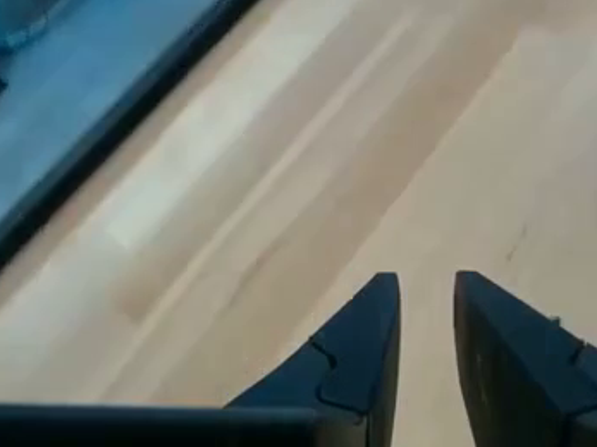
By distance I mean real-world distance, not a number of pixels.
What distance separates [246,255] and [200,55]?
0.22m

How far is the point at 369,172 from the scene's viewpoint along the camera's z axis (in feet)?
1.11

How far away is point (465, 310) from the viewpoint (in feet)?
0.30

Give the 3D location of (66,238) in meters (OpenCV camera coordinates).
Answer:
(-0.169, 0.010, 0.430)

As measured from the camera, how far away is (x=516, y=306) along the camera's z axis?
84mm

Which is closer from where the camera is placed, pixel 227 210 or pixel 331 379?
pixel 331 379

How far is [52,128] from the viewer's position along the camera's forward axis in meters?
2.55

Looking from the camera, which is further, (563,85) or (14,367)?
(14,367)

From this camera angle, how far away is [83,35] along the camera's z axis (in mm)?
2947

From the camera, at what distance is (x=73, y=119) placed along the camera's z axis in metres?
2.52

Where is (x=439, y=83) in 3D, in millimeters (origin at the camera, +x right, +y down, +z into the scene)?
(92, -91, 353)

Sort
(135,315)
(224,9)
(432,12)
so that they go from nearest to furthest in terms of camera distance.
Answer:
(135,315)
(432,12)
(224,9)

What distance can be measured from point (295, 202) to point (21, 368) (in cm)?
20.3

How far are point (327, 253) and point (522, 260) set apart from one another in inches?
4.25

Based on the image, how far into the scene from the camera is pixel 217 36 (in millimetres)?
488

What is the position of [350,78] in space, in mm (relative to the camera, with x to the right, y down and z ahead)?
(38, -104, 392)

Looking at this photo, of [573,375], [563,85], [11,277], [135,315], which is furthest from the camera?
[11,277]

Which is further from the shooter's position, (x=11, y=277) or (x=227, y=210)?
(x=11, y=277)

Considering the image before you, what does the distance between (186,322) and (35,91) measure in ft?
9.29

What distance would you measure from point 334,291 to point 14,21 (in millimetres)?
3732

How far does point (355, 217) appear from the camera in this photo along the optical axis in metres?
0.33

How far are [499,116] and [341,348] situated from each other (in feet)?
0.92

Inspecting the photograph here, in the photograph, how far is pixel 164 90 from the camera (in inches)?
18.75
